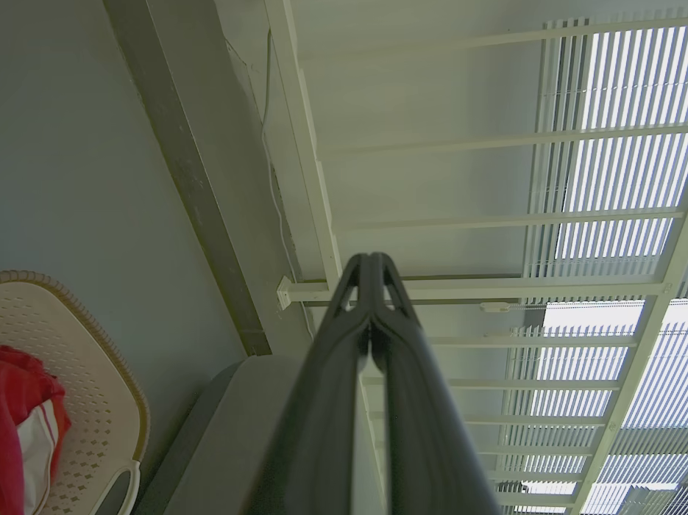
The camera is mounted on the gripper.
### How far is the point at <300, 242> from me, looking through this camera?
43.6 inches or so.

### How far is the point at <567, 123> from me, looking through this camera?
28.6 inches or so.

### How far is the point at <493, 391> from me, looking through this camera?
45.1 inches or so.

